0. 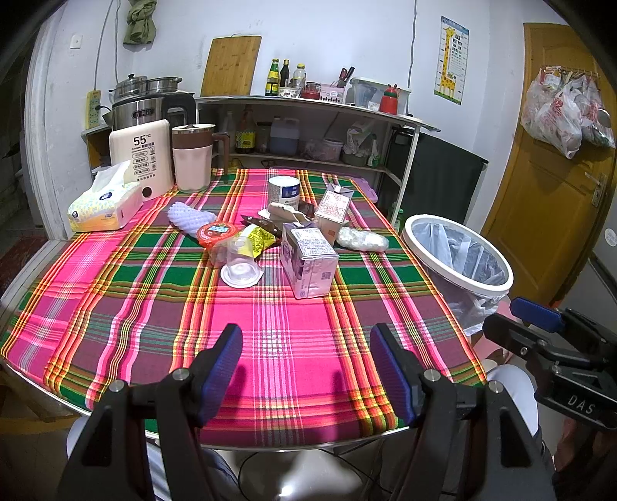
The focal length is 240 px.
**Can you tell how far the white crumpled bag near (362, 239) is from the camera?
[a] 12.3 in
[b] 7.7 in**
a

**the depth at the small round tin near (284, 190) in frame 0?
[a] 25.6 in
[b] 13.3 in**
b

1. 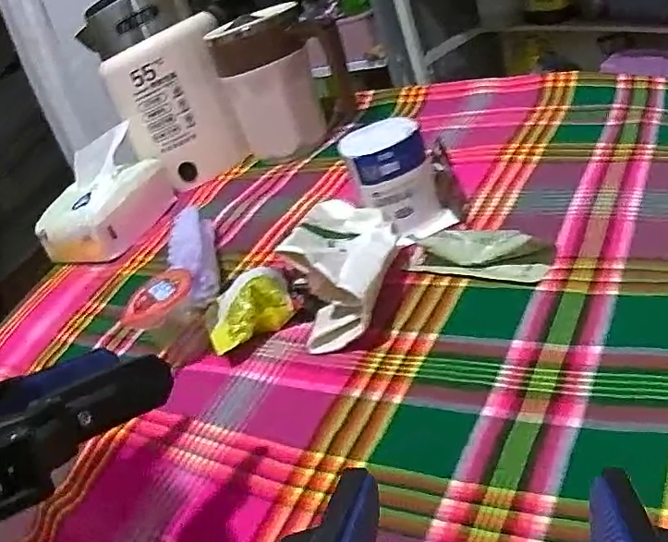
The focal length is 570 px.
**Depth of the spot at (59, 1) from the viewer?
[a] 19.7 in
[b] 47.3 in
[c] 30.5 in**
b

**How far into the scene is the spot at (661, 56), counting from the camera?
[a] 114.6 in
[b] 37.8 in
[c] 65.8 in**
b

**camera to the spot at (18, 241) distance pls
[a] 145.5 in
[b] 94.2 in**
b

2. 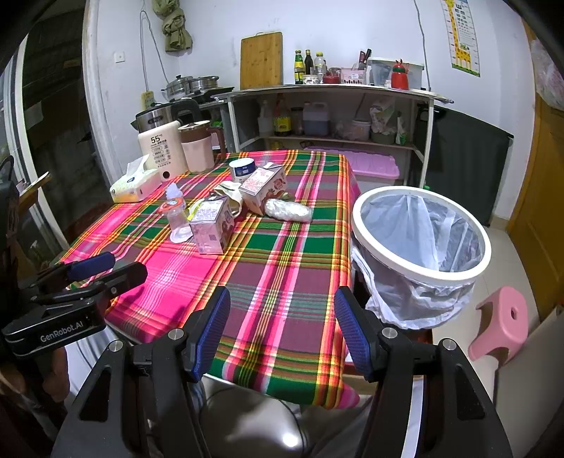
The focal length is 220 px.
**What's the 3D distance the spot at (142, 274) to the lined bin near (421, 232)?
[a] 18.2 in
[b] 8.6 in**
a

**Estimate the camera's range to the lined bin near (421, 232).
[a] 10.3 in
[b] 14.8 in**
b

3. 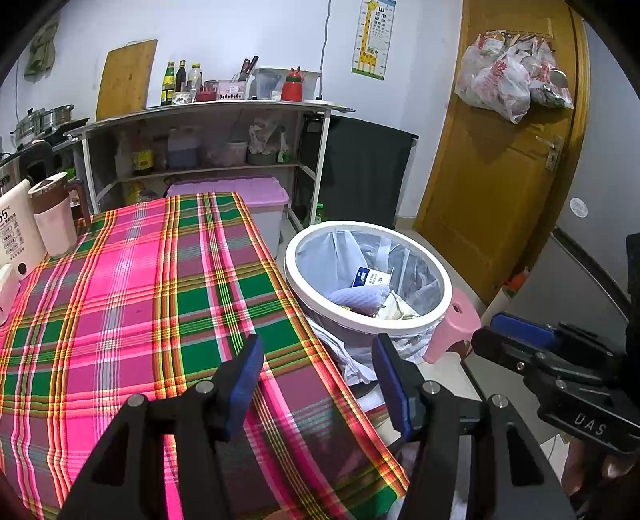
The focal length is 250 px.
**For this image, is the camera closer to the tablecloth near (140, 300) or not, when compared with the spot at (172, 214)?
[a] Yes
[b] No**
a

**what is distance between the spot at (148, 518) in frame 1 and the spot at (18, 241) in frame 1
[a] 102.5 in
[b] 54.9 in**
a

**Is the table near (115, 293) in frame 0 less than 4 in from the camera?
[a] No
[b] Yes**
a

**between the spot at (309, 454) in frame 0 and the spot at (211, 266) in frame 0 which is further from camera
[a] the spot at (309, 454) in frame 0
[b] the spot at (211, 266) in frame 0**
a

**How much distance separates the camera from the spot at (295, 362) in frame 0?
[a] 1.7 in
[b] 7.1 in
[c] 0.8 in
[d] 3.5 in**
b

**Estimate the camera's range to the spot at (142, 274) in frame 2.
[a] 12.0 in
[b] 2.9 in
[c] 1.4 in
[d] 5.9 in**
d

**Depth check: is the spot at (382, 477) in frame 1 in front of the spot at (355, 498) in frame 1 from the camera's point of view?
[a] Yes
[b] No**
b

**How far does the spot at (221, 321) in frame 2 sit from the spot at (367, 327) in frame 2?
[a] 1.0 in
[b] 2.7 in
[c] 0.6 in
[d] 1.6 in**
b

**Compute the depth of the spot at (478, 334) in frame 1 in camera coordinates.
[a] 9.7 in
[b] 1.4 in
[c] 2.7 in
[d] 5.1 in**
a

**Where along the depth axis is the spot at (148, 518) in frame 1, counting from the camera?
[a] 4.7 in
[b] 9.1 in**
b

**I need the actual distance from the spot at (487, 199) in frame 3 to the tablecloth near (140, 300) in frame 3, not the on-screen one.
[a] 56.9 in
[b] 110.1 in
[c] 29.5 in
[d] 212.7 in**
a

